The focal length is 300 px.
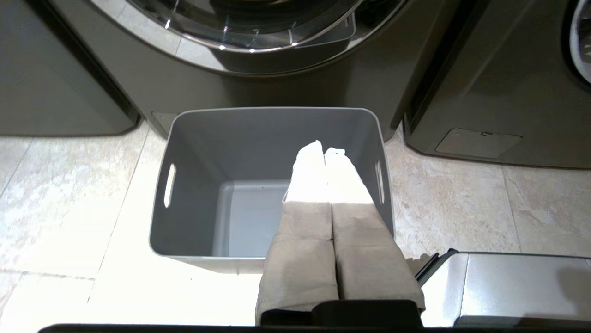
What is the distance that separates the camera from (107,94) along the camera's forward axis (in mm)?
734

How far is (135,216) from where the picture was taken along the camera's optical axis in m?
0.777

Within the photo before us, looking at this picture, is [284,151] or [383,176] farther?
[284,151]

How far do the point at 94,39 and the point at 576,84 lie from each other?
873 millimetres

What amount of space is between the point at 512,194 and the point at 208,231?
0.785m

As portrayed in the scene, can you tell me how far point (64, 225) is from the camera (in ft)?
2.517

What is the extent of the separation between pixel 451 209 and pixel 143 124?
0.910m

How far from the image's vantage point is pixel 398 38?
1.676 ft

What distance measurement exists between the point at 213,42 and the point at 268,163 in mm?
302

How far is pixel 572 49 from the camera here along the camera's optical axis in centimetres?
47.2

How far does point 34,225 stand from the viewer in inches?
30.25

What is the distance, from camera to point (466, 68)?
0.557 meters

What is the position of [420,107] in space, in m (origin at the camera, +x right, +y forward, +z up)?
(0.301, 0.725, 0.147)

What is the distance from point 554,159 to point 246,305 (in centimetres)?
85.7

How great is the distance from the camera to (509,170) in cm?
82.5

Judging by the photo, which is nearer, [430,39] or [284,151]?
[430,39]

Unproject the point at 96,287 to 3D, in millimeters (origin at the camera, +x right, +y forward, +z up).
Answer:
(-470, 700, -281)

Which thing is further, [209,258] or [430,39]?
[430,39]

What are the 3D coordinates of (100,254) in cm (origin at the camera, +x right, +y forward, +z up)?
(-48.2, 73.3, -21.3)

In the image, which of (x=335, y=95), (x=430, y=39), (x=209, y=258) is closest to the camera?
(x=209, y=258)

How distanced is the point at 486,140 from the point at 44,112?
1.112 meters

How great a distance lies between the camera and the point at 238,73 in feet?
1.862

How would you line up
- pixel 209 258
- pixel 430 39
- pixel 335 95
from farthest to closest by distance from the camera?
1. pixel 335 95
2. pixel 430 39
3. pixel 209 258
